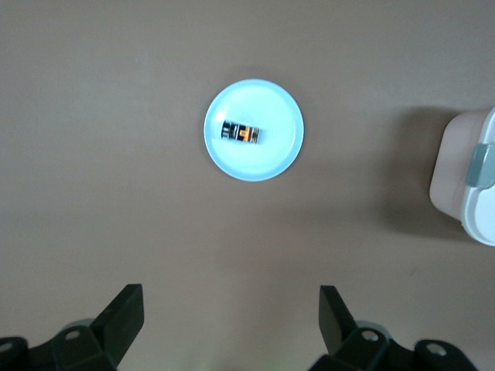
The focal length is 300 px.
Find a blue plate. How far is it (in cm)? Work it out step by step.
Pixel: (257, 103)
Endpoints: (254, 79), (254, 181)
Size in pixels = 181 - 79 = 102 px
Real size ≈ 18.7 cm
Depth = focal length * real size / size in pixels = 300 * 18.7 / 102 = 55.0 cm
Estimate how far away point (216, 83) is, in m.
0.561
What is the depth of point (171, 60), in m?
0.552
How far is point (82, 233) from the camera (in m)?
0.613
